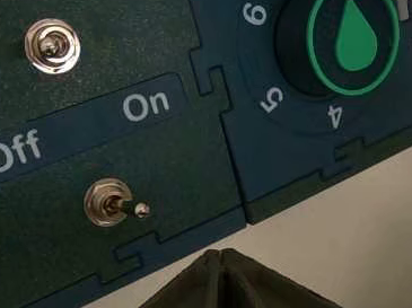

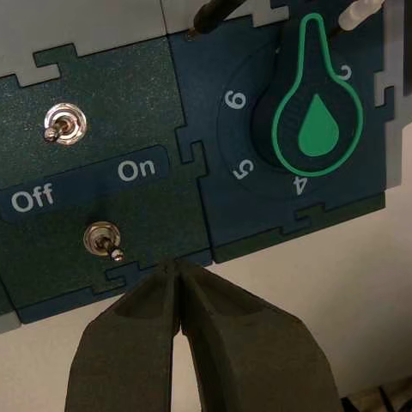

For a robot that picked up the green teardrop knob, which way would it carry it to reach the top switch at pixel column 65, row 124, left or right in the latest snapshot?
left
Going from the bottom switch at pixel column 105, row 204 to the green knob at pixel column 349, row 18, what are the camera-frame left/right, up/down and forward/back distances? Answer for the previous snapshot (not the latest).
right by 8.4 cm / up by 6.5 cm / forward by 0.4 cm
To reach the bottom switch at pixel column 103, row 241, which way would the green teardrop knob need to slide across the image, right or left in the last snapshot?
left
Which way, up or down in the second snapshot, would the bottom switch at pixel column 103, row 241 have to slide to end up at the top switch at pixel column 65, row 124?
up
